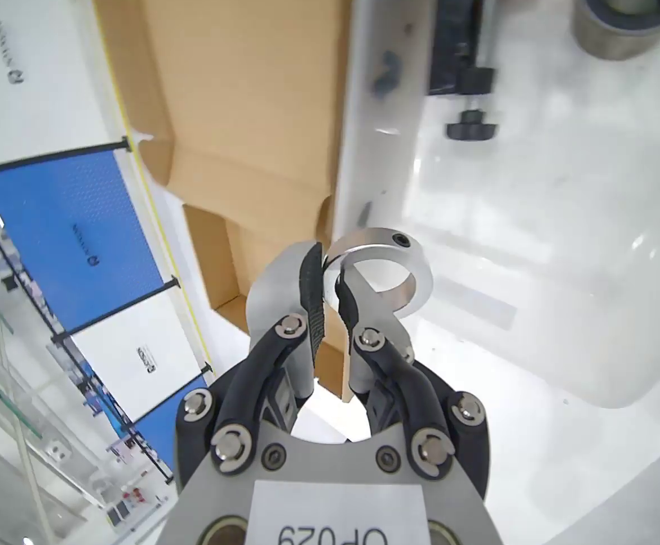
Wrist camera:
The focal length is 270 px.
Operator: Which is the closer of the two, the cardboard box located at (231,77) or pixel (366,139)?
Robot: Pixel (366,139)
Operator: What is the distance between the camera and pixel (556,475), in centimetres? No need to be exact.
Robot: 29 centimetres
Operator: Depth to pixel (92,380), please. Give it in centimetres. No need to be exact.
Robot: 239 centimetres
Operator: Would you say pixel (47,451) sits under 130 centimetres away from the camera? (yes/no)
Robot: No
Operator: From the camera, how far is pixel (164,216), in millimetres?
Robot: 2028 millimetres
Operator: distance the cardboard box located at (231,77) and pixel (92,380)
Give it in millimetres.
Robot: 3260 millimetres
